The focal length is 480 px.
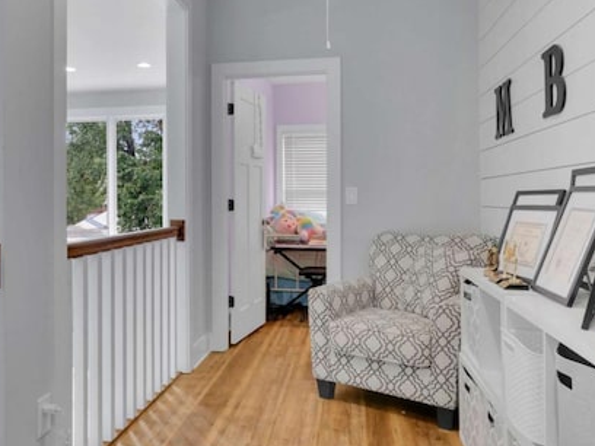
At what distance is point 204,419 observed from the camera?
242 cm

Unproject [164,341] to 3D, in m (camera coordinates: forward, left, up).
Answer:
(2.80, 0.79, -0.69)

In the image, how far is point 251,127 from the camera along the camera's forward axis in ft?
12.9

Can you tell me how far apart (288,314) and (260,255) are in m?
0.81

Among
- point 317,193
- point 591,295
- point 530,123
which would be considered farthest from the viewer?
point 317,193

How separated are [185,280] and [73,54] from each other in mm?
3423

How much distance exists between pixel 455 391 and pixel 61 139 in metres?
2.14

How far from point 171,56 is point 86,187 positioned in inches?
187

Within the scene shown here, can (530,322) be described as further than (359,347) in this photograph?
No

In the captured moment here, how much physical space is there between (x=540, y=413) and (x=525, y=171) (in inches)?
51.8

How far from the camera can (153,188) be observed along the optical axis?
23.5 feet

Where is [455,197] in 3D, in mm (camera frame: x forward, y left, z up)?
(3321, -1027, 178)

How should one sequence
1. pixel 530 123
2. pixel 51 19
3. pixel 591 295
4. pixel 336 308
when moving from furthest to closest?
pixel 336 308 > pixel 530 123 > pixel 51 19 > pixel 591 295

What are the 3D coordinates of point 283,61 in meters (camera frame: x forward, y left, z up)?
(3.36, 0.10, 1.15)

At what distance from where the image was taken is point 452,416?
253 centimetres

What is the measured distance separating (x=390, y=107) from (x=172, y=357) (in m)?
2.17

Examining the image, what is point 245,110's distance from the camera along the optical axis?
3.78 metres

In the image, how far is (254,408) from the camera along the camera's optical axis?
2.57 m

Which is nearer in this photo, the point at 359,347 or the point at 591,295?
the point at 591,295

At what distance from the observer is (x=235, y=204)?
358cm

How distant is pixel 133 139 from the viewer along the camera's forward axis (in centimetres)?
706

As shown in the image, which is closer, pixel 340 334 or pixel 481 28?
pixel 340 334

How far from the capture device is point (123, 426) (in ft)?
7.48
